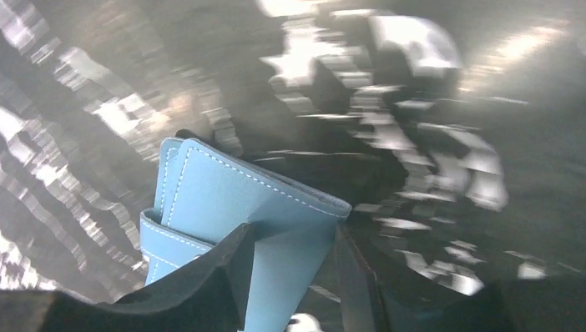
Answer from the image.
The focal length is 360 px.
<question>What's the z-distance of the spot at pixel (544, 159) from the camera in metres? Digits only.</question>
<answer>0.118</answer>
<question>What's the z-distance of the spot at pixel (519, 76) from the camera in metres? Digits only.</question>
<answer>0.110</answer>
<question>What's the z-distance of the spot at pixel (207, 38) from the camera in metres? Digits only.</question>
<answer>0.133</answer>
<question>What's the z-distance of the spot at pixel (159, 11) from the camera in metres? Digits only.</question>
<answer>0.134</answer>
